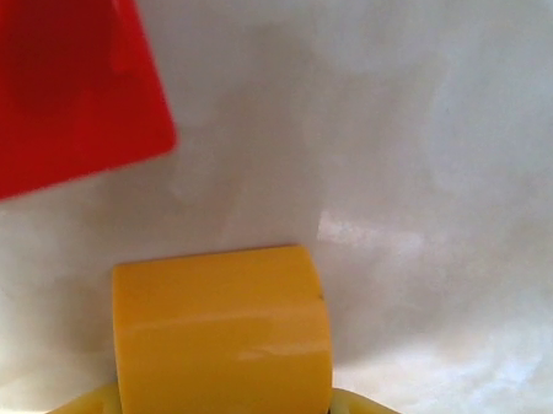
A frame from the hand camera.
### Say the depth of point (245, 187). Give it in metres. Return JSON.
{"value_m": 0.072}

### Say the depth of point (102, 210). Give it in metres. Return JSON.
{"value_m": 0.067}

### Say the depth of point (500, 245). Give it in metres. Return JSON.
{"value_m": 0.095}

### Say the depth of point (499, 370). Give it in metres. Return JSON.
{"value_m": 0.122}

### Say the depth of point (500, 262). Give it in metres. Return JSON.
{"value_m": 0.098}

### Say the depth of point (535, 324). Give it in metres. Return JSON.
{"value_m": 0.114}

